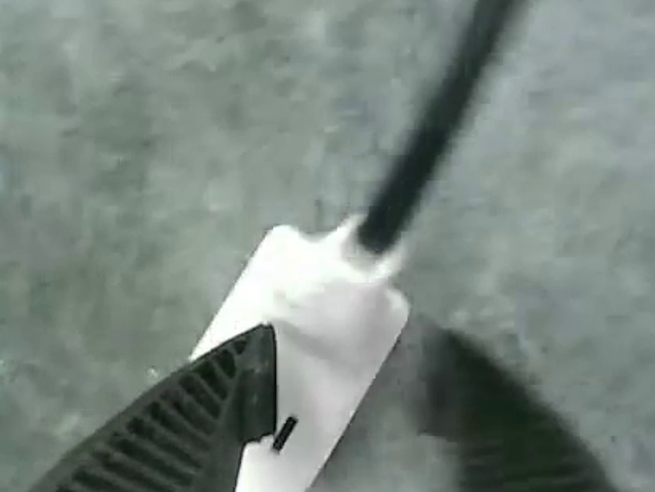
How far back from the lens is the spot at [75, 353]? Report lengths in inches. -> Approximately 6.0 in.
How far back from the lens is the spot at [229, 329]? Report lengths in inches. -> Approximately 5.6 in.
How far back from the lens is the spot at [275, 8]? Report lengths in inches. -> Approximately 5.8 in.
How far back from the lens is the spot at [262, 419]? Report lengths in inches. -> Approximately 4.6 in.
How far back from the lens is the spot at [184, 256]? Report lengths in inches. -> Approximately 5.9 in.
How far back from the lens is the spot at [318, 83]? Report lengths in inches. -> Approximately 5.8 in.
